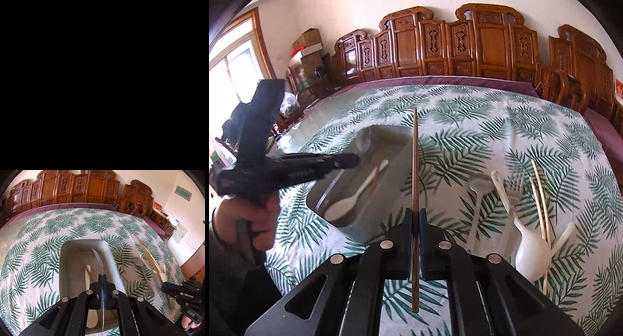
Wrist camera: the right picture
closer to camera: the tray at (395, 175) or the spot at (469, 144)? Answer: the tray at (395, 175)
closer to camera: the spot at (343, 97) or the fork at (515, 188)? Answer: the fork at (515, 188)
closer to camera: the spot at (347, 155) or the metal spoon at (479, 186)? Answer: the spot at (347, 155)
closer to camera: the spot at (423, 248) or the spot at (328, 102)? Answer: the spot at (423, 248)
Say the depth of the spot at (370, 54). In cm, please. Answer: Depth: 119.8 centimetres.
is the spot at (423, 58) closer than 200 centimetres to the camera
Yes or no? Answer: yes
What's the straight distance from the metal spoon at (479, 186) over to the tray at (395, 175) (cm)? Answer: They're about 13.0 centimetres apart.
